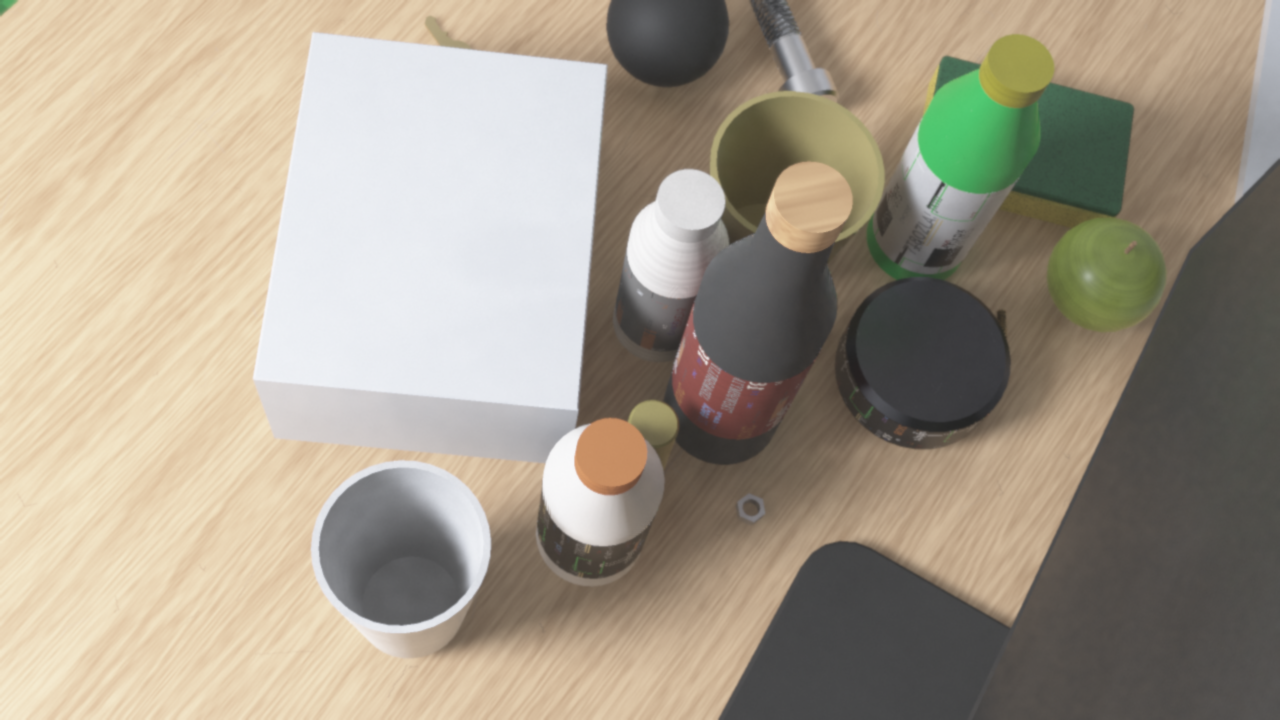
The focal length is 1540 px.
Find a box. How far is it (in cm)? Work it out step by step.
Location: (434, 251)
Edge pixels: (278, 233), (589, 268)
Size in the image = sqrt((589 - 278)^2 + (268 - 233)^2) = 313 px
True size: about 14.5 cm
Distance from the camera = focal length * true size / size in the image = 1540 * 14.5 / 313 = 71.3 cm
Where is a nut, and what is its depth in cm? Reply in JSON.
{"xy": [754, 501], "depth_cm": 76.8}
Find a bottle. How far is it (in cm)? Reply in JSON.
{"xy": [668, 264], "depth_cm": 70.0}
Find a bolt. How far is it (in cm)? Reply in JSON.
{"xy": [791, 50], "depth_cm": 84.6}
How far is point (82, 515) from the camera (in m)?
0.74
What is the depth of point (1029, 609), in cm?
61.8
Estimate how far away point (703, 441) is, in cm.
75.4
